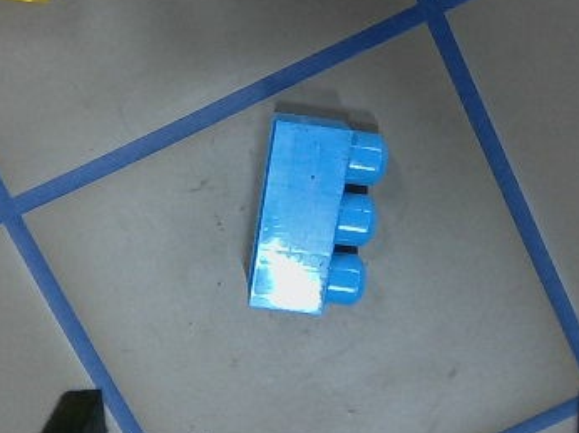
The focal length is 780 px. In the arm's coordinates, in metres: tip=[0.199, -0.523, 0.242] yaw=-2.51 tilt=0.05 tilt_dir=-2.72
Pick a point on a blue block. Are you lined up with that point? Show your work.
Blue block: pixel (317, 156)
Going straight down, the gripper lands at: (293, 190)
Offset right in the image ≈ 0.012 m
Offset up in the image ≈ 0.016 m
Image right, in the arm's axes = (cos(yaw), sin(yaw)) = (cos(-2.51), sin(-2.51)) = (-0.807, -0.590)
Image up, in the arm's axes = (-sin(yaw), cos(yaw)) = (0.590, -0.807)
Move = offset right * image right + offset up * image up = 0.012 * (-0.807, -0.590) + 0.016 * (0.590, -0.807) = (0.000, -0.020) m
New position = tip + move = (0.199, -0.523) + (0.000, -0.020) = (0.199, -0.543) m
Length of the move = sqrt(0.000^2 + (-0.020)^2) = 0.02000 m
Lined up (within 0.02 m)? 0.02000 >= 0.02, so no
